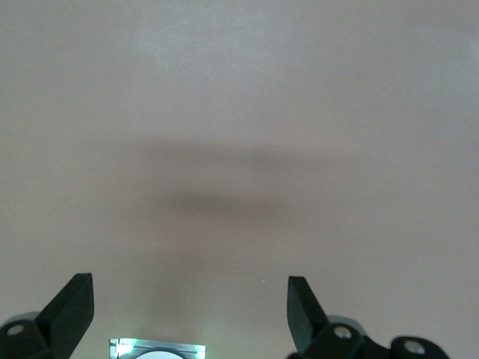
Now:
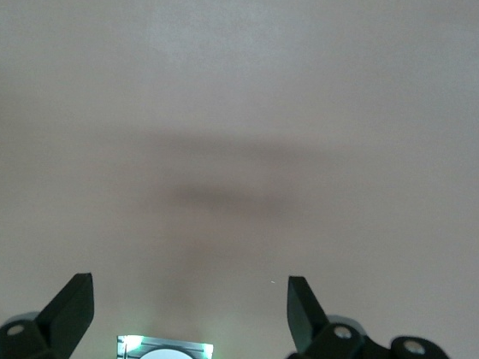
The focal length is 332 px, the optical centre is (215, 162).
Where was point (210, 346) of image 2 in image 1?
[203, 348]
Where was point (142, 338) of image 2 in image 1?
[135, 341]
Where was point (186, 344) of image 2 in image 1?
[178, 346]
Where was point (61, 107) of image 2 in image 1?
[51, 111]
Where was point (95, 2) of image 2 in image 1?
[84, 8]
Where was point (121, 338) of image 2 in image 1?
[113, 341]
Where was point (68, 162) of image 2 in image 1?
[59, 166]
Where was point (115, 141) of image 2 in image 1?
[105, 144]
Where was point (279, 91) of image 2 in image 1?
[264, 92]
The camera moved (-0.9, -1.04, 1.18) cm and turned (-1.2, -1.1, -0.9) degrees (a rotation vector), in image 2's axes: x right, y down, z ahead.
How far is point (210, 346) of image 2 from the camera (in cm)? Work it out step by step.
Same point in image 1: (203, 348)
Lens distortion: small
With the camera's turn undone = (203, 348) rotated by (1.2, 1.1, 0.9) degrees = (207, 339)
Parallax in y = 339 - 346 = -7 px, too small to triangulate
Depth by eye ≈ 67.8 cm
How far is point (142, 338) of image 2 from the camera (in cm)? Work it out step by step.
Same point in image 1: (135, 341)
Lens distortion: small
With the camera's turn undone = (135, 341) rotated by (1.2, 1.1, 0.9) degrees = (140, 330)
Parallax in y = 330 - 338 = -8 px, too small to triangulate
Depth by eye ≈ 67.7 cm
